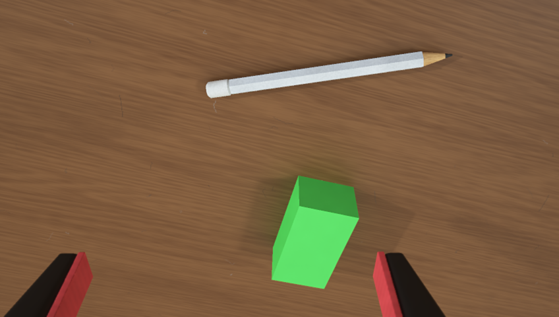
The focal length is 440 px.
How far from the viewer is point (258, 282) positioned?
0.301 metres

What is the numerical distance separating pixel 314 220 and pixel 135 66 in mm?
117

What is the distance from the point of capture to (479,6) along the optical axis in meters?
0.188

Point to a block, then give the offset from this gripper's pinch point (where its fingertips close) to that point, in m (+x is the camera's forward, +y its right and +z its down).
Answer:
(314, 232), offset (0.101, 0.033, 0.007)

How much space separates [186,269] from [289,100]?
0.145 metres

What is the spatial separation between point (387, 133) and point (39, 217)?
0.212 meters

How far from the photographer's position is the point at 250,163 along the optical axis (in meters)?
0.240

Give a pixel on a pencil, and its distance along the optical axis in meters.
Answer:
[323,73], 0.200 meters

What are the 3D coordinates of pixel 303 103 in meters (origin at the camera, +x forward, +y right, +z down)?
(0.217, 0.012, -0.027)

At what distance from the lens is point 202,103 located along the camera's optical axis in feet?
0.717

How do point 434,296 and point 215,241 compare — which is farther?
point 434,296

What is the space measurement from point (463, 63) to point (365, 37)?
48mm

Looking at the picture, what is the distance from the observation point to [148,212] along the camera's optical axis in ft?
0.866

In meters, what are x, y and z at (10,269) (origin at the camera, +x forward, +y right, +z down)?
(0.298, -0.182, 0.075)

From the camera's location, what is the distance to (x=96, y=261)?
29.1 cm

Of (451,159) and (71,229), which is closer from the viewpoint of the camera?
(451,159)

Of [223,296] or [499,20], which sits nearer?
[499,20]

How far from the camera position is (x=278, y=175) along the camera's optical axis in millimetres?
245

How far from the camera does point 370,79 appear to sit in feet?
0.686
